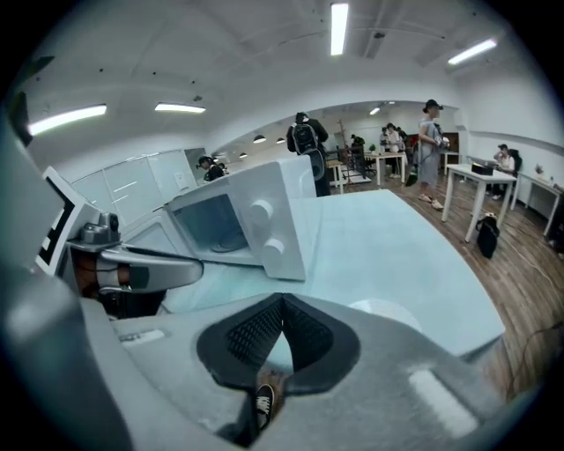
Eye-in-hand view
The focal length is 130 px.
**Say the depth of the spot at (183, 129). I need it in m.**
Measured from the camera, the spot at (183, 129) is 2.75 meters away.

**Depth to the spot at (226, 286), please. I need it in m.**
The spot at (226, 286) appears at a camera distance of 0.32 meters.

**How far does the camera sit from the spot at (352, 200)? I need it in m.**
From the lens, the spot at (352, 200) is about 0.63 meters away.

**How far is the spot at (182, 121) from where the picture was taken? I need it in m.**
In camera coordinates, the spot at (182, 121) has a depth of 2.64 meters.

**How much distance lies between the spot at (352, 200) and the spot at (183, 129), point to point? I need it in m.**
The spot at (352, 200) and the spot at (183, 129) are 4.61 meters apart.

**Estimate how far from the lens the spot at (181, 140) is. I need it in m.**
The spot at (181, 140) appears at a camera distance of 2.73 meters.

